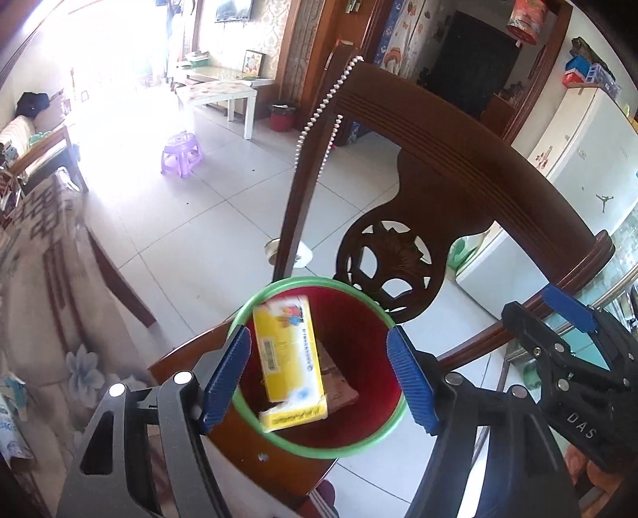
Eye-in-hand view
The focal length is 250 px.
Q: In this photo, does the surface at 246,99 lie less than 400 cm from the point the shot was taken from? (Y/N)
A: Y
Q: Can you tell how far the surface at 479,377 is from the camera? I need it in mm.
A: Approximately 988 mm
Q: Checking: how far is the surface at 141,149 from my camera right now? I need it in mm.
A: Approximately 1454 mm
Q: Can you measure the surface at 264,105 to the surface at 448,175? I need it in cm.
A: Approximately 225.6 cm
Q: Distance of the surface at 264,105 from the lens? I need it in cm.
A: Approximately 186.6 cm
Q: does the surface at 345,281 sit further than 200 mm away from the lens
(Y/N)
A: Y
